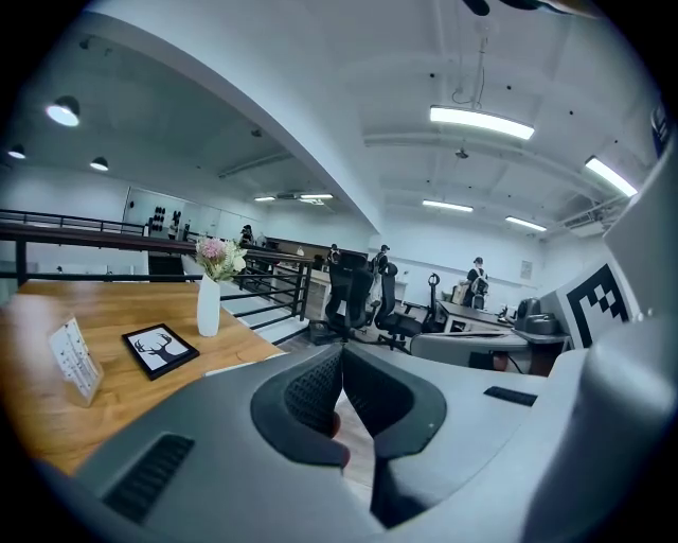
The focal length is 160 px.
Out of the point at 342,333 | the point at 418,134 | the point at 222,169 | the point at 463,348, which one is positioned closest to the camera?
the point at 463,348

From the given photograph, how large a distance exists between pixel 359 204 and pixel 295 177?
2.805m

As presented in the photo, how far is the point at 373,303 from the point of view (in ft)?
6.243

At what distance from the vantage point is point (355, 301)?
5.516 feet

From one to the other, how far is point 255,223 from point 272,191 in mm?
1451

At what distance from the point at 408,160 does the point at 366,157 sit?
0.962 m

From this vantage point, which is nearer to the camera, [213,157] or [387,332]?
[387,332]

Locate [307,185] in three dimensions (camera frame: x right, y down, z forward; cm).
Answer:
(-108.3, -280.6, 501.7)

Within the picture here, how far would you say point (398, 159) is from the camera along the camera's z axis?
3026 mm

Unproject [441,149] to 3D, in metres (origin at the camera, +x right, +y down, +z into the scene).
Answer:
(1.869, -2.198, 2.262)

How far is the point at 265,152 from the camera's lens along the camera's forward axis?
3449 millimetres

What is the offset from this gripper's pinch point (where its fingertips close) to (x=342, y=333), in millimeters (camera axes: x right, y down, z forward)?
(28, 771, 1821)

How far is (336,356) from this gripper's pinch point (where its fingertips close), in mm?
18

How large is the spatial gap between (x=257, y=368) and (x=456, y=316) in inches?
79.84

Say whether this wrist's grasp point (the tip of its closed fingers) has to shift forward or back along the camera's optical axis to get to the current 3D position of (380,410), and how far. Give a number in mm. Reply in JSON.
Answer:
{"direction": "back", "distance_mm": 44}

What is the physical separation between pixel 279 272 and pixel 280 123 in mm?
2082

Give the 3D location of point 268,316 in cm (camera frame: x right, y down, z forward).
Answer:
(-93.6, 63.9, 195.9)

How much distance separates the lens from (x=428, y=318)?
1989mm

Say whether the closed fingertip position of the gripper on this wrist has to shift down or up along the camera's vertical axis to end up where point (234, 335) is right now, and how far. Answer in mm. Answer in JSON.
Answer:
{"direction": "down", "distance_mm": 181}

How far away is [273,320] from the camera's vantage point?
5.677 ft

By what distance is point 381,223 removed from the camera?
193.01 inches

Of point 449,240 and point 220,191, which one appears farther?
point 220,191

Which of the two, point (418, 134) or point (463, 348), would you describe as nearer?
point (463, 348)

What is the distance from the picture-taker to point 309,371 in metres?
0.075

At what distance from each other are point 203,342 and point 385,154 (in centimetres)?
395.5

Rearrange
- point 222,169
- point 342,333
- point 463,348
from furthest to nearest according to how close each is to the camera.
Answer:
point 222,169
point 342,333
point 463,348

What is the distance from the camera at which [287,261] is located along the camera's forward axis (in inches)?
68.92
